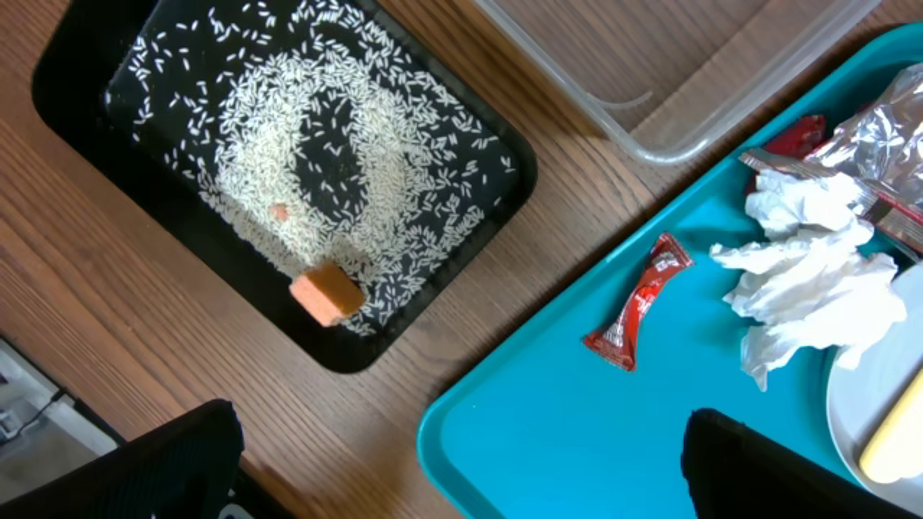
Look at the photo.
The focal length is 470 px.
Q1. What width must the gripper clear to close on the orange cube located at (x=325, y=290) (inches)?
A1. ~1.5 in.

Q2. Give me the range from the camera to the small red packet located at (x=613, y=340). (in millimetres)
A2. ~287 mm.

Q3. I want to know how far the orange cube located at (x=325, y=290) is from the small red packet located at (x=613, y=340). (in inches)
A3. ~7.1 in.

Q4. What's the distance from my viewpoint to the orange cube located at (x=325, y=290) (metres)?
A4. ~0.288 m.

